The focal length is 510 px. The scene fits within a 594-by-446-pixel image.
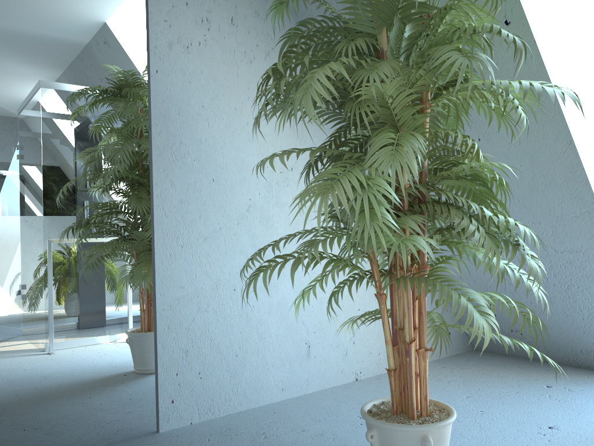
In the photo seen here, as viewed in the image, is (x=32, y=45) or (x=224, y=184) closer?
(x=32, y=45)

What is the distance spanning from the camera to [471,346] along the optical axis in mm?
3497

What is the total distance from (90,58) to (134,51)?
194 mm

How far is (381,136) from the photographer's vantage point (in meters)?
1.32

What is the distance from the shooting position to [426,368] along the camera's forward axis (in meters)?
1.53

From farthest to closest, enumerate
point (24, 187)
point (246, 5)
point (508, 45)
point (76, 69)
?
point (246, 5) → point (76, 69) → point (24, 187) → point (508, 45)

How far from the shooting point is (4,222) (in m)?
1.87

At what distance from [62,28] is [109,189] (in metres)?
0.65

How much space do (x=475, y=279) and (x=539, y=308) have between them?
374 millimetres

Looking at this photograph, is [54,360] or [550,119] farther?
[550,119]

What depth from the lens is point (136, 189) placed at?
2170mm

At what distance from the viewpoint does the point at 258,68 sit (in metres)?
2.56

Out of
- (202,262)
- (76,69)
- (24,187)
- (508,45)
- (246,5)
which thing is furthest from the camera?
(246,5)

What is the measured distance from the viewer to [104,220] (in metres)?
2.08

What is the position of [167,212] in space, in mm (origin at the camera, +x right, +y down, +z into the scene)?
(-562, -44, 2231)

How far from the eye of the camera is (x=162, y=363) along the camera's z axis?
2.19 m

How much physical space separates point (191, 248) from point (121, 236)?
0.31 m

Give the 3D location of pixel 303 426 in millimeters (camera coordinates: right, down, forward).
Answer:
(26, 861, 2178)

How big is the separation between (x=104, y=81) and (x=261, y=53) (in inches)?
32.0

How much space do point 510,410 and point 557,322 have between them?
80 centimetres

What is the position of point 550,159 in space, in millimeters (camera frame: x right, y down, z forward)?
(1113, -279, 2261)

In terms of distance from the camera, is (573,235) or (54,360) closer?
(54,360)

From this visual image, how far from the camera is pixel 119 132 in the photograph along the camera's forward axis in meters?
2.14
